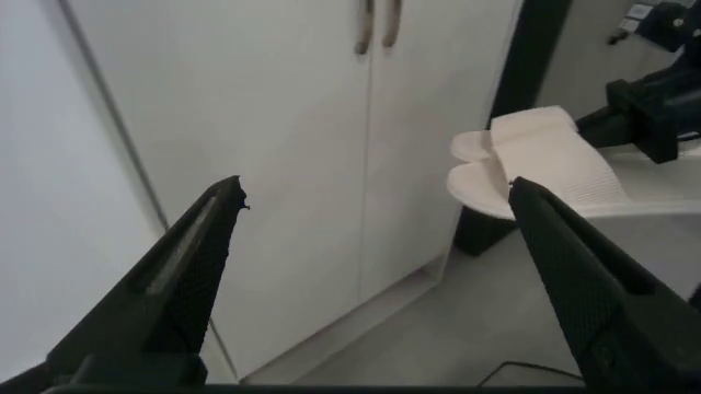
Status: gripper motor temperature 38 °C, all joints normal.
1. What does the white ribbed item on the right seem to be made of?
It seems to be made of fabric.
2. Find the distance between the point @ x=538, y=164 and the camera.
8.9 in
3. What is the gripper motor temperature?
The gripper motor temperature is 38 °C.
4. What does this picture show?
It shows a robot's view of a white cabinet, with a soft-looking white item at the right beside a black mechanical part.
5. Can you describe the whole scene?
A white cabinet with two doors and curved handles stands on a pale grey floor. Two dark gripper fingers reach in from the lower corners, and on the right a black mechanical part is next to a pale item with rounded ends. A thin dark cable lies on the floor near the bottom.
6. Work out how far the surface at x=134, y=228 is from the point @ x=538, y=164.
11.4 in
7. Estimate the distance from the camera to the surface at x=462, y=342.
28.9 in
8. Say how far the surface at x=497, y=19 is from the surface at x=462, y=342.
23.5 in
